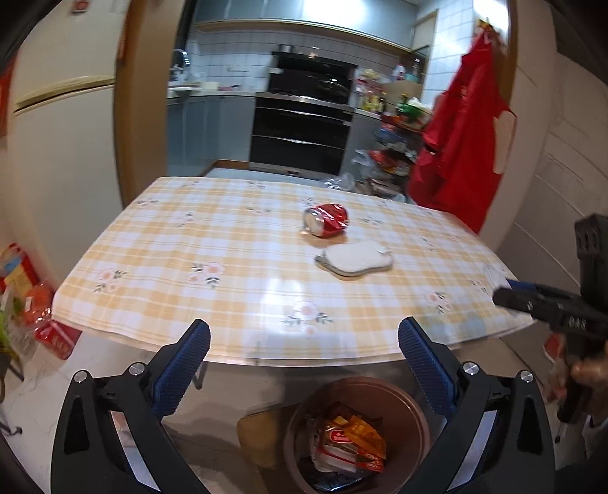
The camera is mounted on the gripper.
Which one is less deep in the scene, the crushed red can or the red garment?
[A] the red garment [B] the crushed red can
B

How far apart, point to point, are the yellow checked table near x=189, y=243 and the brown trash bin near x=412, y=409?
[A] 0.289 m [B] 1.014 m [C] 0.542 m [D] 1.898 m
C

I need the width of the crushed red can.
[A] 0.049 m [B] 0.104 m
B

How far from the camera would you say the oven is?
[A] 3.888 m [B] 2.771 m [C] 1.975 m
C

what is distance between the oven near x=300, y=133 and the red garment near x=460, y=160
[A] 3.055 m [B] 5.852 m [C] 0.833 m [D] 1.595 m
D

